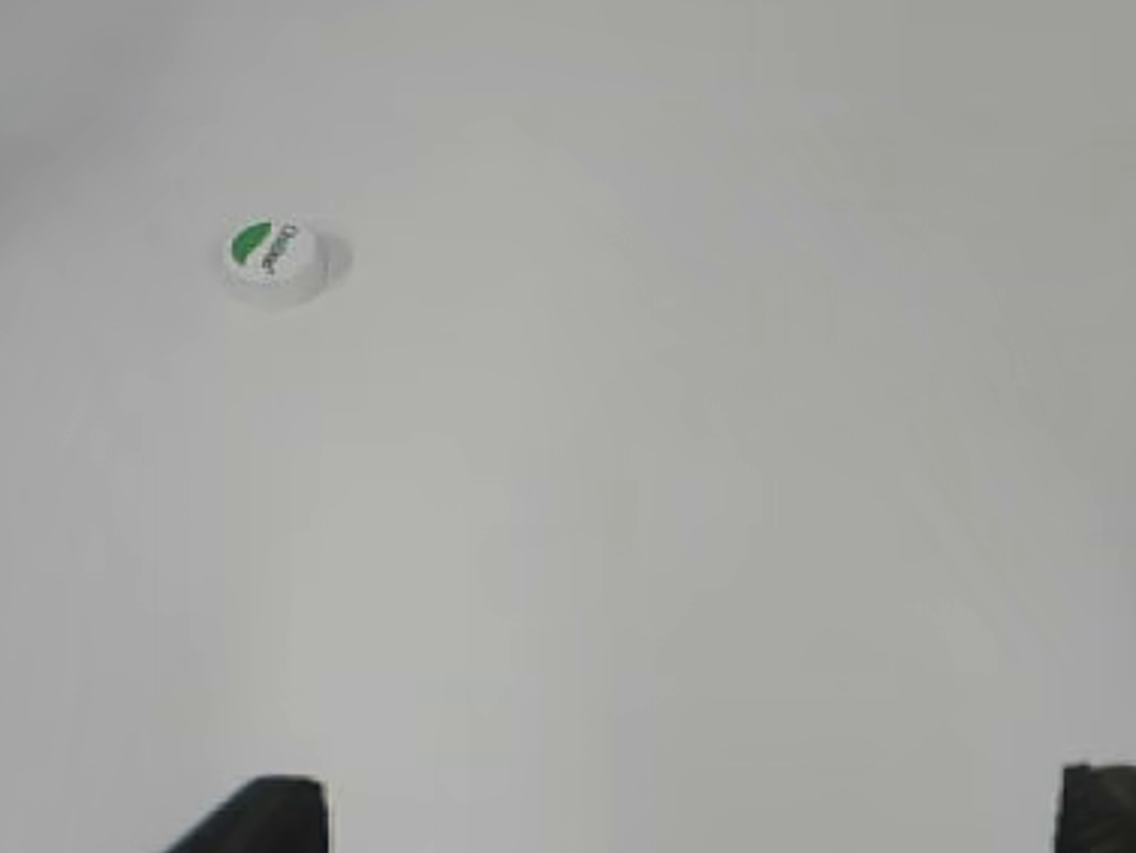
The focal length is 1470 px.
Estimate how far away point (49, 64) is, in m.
0.478
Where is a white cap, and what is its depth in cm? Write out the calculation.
Pixel: (272, 260)
Edges: (224, 263), (326, 263)
Size in the image = 326 - 224 = 102 px
Physical size ≈ 2.9 cm
Distance from the camera = focal length × physical size / size in the image = 1470 × 2.9 / 102 = 41.8 cm
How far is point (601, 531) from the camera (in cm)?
38.5
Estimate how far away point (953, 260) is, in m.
0.445
